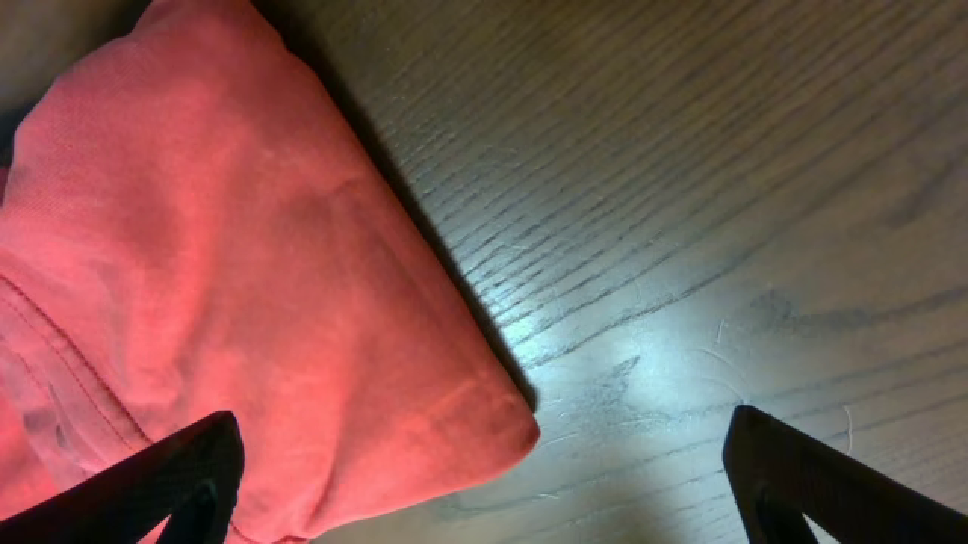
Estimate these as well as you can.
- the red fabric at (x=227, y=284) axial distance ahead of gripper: 0.094 m
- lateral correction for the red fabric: Left
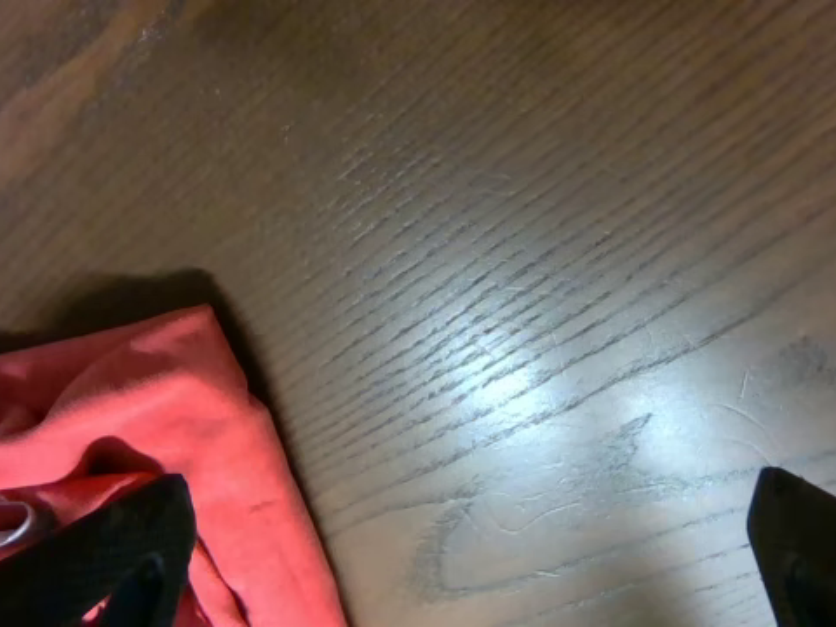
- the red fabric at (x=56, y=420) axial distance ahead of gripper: 0.081 m
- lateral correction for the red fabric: Left
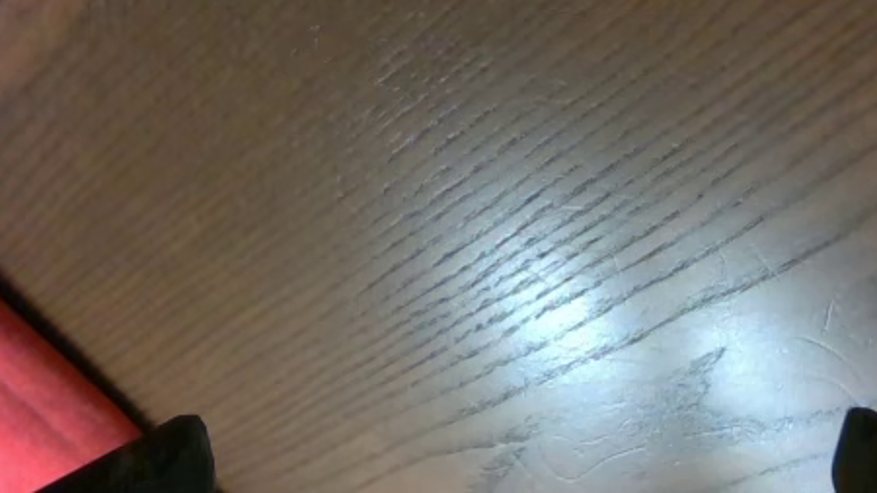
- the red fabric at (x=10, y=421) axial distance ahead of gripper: 0.099 m
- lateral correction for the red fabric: Left
